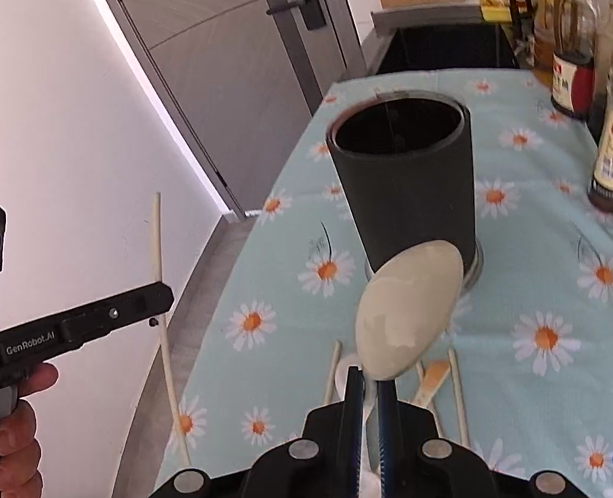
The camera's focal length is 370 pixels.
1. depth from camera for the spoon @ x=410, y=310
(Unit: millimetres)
about 103mm
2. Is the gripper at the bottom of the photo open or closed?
The gripper is closed, with its jaws together around the handle of a utensil.
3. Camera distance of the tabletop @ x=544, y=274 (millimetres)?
about 293mm
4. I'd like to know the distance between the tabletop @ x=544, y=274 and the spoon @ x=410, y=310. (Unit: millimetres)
about 270mm
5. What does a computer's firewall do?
Filters network traffic
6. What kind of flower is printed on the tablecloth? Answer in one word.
Daisies
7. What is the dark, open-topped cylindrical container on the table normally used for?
Holding kitchen utensils
